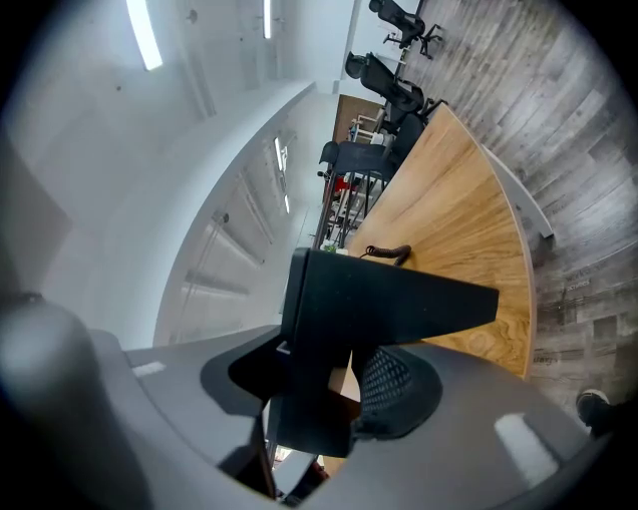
how far away is the spot at [194, 228] from the camera in this shot
=> 1.20 m.
Identify whichever of the spot at [259, 271] and the spot at [271, 120] lies farther from the camera.
=> The spot at [259, 271].
How far does the camera sit from the spot at [193, 157]?
=> 1.44 m.
Find the depth of the spot at [359, 128].
=> 3.50 m.
How far does the camera sit from the spot at [252, 237]?
=> 5.43 m.
The spot at [194, 228] is how far from the spot at [257, 215]?
=> 4.18 m.
